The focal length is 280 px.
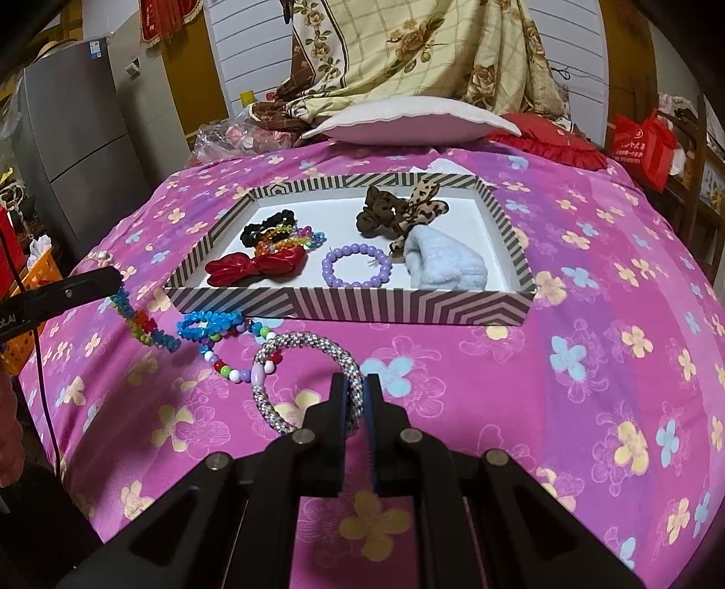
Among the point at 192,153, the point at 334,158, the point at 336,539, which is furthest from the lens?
the point at 192,153

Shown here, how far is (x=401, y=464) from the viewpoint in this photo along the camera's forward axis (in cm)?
6.8

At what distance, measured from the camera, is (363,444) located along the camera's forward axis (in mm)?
145

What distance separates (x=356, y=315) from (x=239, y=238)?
22.7cm

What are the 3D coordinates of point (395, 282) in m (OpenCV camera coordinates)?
(0.029, -0.010, 0.240)

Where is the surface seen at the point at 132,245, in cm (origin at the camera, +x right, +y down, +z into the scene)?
(-47.2, -11.1, 42.1)

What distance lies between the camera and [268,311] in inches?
8.64

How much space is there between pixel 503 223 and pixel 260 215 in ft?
1.066

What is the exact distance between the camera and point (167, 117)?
1.044 metres

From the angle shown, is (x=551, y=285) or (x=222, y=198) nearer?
(x=551, y=285)

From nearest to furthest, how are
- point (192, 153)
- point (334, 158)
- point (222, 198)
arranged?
point (222, 198), point (334, 158), point (192, 153)

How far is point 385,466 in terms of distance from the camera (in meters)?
0.067

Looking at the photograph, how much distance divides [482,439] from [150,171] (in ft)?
6.679

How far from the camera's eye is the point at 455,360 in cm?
18.0

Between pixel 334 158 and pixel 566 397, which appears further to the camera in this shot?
pixel 334 158

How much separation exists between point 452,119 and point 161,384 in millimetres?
594

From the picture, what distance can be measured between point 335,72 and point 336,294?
104.1 centimetres

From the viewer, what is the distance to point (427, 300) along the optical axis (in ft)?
0.604

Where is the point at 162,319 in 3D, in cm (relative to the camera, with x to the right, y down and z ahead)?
(-22.0, 2.5, 24.7)

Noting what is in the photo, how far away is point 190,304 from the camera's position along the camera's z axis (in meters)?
0.231

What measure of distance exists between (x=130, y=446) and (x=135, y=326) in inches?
4.17

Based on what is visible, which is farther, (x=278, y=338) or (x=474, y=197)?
(x=474, y=197)

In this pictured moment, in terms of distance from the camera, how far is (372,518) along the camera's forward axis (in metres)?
0.112
